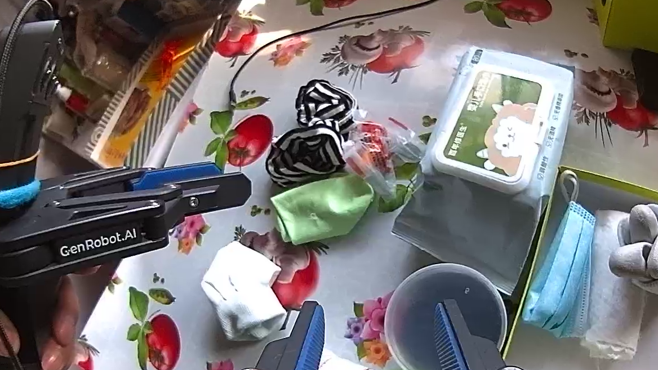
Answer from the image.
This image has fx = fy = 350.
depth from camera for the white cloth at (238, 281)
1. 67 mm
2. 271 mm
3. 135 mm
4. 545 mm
2. 271 mm
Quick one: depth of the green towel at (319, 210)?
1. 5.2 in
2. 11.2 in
2. 11.2 in
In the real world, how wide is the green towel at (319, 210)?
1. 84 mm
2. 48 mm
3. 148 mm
2. 48 mm
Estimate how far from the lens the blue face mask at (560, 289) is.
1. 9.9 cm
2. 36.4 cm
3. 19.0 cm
3. 19.0 cm
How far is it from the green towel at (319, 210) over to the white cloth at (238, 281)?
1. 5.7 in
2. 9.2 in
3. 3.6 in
3. 3.6 in
